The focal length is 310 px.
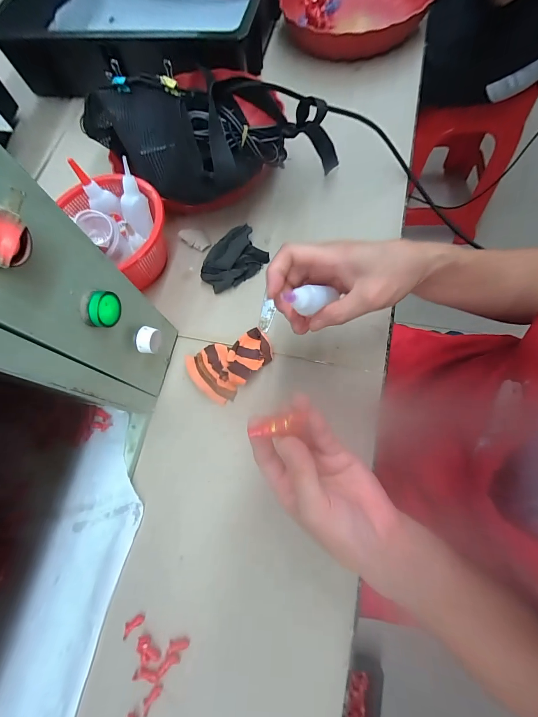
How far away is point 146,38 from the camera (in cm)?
44.5

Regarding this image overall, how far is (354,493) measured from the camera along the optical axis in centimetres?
22.6

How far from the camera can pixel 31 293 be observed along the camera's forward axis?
18.9 cm

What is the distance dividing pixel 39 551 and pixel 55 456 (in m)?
0.089

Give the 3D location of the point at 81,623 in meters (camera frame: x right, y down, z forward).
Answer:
(-0.176, 0.249, 0.282)

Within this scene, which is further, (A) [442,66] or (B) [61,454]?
(A) [442,66]

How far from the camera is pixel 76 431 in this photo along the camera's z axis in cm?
33.0

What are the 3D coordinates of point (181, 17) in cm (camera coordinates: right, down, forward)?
(-17.0, -66.4, 61.6)

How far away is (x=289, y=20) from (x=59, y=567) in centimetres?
80.3

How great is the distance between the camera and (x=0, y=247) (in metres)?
0.161

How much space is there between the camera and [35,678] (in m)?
0.266

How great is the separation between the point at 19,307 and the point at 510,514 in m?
0.340

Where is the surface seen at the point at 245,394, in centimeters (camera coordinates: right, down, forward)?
(-2.7, 4.1, 34.9)

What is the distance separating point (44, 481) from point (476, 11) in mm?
1008

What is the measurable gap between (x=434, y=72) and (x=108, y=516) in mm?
995

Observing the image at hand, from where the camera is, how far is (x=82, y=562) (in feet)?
0.962

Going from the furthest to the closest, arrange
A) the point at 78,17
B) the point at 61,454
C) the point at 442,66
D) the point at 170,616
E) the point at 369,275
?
the point at 442,66, the point at 78,17, the point at 61,454, the point at 170,616, the point at 369,275

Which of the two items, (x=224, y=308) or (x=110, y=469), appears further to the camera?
(x=224, y=308)

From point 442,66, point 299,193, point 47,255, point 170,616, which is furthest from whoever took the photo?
point 442,66

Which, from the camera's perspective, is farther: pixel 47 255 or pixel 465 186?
pixel 465 186

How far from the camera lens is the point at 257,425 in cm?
22.1

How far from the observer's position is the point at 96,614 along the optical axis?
28.6cm

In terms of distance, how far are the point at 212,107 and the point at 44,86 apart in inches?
18.67
